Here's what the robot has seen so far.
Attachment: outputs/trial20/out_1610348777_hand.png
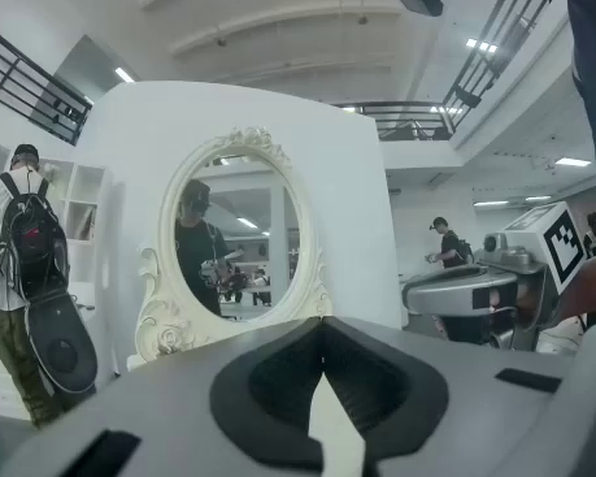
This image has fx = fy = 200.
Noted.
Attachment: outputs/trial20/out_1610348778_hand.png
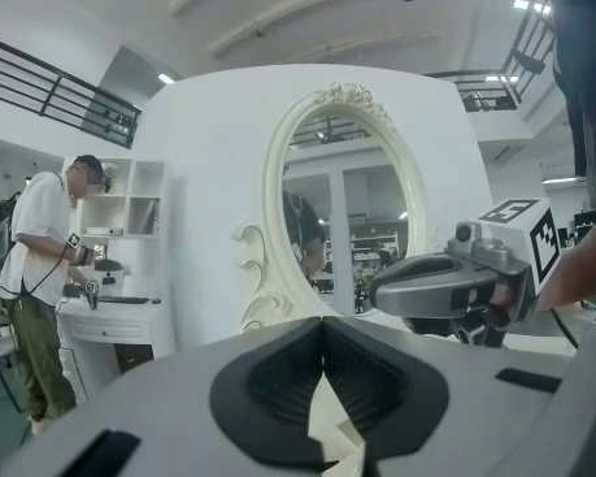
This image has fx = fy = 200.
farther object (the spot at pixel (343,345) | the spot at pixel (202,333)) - The spot at pixel (202,333)
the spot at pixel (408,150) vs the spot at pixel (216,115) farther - The spot at pixel (216,115)
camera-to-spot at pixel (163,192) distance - 1.41 metres
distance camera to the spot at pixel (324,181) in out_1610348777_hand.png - 1.04 metres
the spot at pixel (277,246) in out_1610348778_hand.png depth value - 0.37 metres
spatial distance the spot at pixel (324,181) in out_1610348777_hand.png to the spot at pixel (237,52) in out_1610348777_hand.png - 4.88 metres
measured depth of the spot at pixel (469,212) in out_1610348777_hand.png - 3.48 metres
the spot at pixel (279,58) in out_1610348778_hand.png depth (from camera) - 3.76 metres
